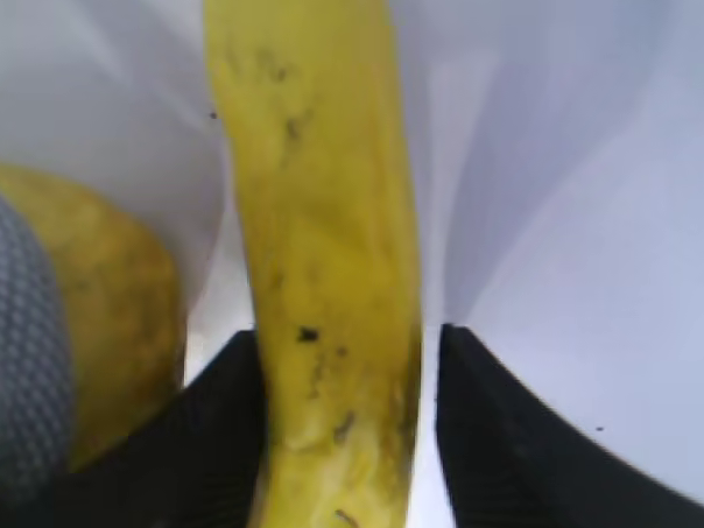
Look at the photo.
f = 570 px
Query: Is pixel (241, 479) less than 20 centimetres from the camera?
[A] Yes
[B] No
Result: [A]
